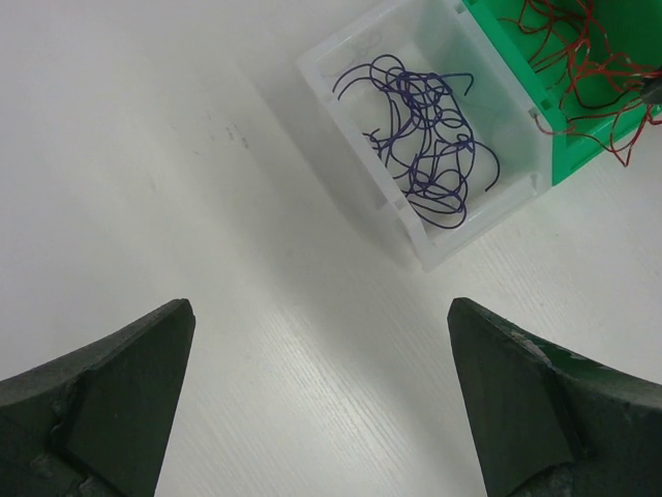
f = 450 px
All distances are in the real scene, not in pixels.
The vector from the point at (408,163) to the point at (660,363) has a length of 27.3 centimetres.
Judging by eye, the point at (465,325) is 13.1 centimetres from the camera.
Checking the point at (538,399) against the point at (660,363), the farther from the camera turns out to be the point at (660,363).
